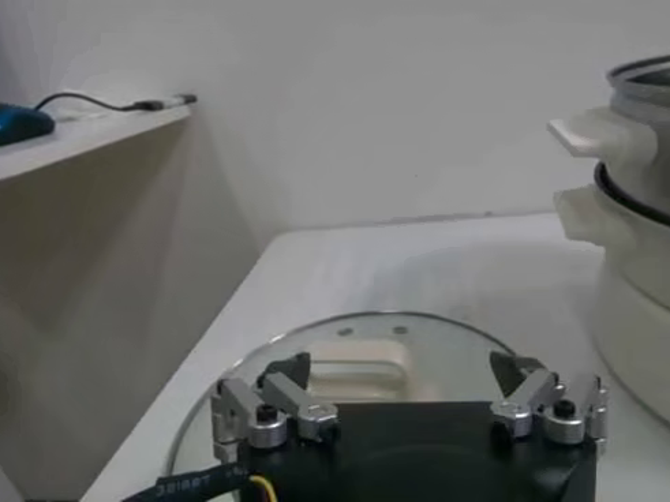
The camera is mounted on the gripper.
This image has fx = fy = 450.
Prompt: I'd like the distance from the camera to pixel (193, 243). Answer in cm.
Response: About 75.6 cm.

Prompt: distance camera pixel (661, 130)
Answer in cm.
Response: Depth: 22.7 cm.

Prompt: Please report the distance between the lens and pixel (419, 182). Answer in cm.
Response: It's roughly 64.7 cm from the lens.

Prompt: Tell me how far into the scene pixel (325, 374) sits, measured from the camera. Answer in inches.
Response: Approximately 12.7 in.

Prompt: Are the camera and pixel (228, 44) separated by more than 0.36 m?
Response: yes

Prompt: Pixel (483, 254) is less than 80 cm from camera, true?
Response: yes

